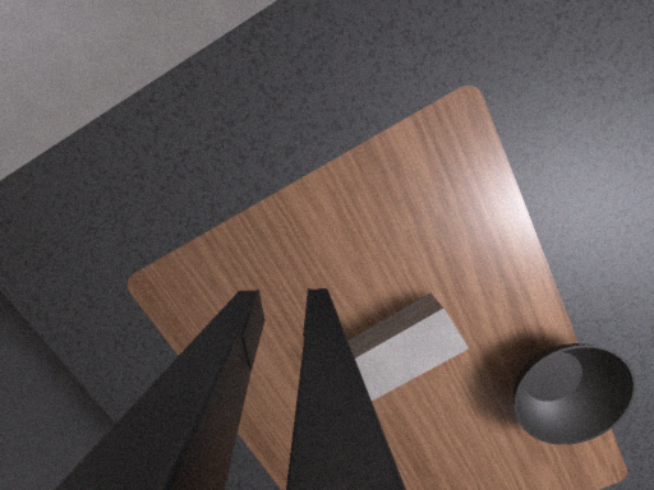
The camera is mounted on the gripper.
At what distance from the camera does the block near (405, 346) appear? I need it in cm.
About 29.9 cm from the camera.
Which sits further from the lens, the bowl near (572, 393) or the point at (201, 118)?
The bowl near (572, 393) is deeper.
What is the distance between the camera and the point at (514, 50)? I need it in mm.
267 mm from the camera.
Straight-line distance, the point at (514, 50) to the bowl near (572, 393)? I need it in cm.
38.9 cm or so.
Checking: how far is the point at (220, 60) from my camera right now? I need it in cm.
About 27.1 cm from the camera.
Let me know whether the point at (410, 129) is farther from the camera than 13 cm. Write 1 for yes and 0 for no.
1
